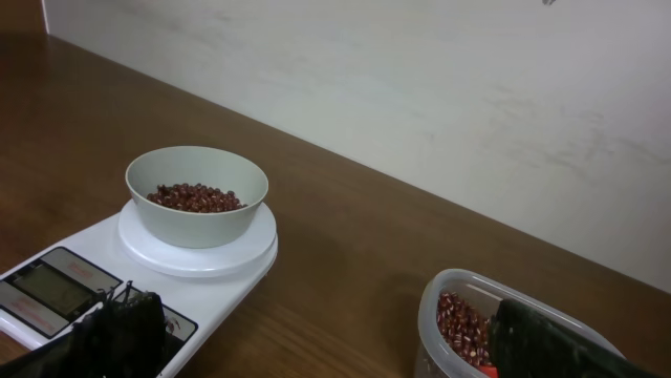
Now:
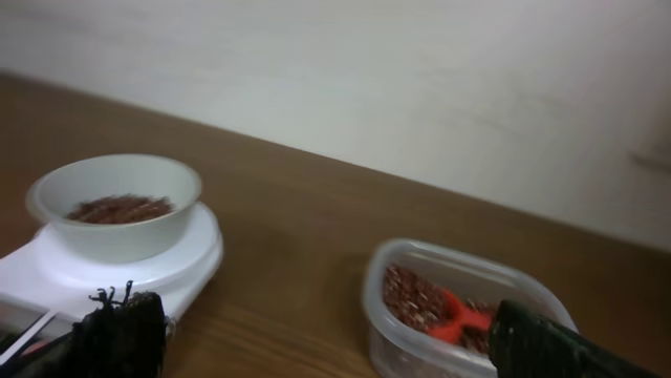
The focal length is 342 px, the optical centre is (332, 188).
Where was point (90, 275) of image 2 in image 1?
[160, 255]
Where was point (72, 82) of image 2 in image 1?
[156, 74]
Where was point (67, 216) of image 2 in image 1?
[147, 197]
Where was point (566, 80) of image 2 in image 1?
[656, 124]
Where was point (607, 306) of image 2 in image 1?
out of view
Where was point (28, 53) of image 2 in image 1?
[125, 45]
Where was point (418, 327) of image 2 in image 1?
[469, 360]
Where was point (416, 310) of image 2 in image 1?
[468, 342]
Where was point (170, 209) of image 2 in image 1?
[235, 204]
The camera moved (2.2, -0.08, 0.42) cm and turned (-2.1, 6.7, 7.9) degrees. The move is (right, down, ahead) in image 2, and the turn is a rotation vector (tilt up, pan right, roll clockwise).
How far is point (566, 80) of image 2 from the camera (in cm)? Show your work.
Match in image 1: (656, 124)
Lens distortion: small
With the camera's turn undone = (656, 124) rotated by (2.1, -6.7, -7.9) degrees = (579, 80)
Disparity in x = 579 - 566 = 13 px
Pixels from centre = 579 - 332 = 247 px
Depth = (focal length * move right - pixels from centre * move ahead) / disparity = (342 * 2.2 - 247 * 0.42) / 13 = (752.4 - 103.74) / 13 = 648.66 / 13 = 49.9 cm
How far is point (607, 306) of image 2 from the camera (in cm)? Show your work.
Match in image 1: out of view, so can't triangulate
Depth ~ 41.4 cm
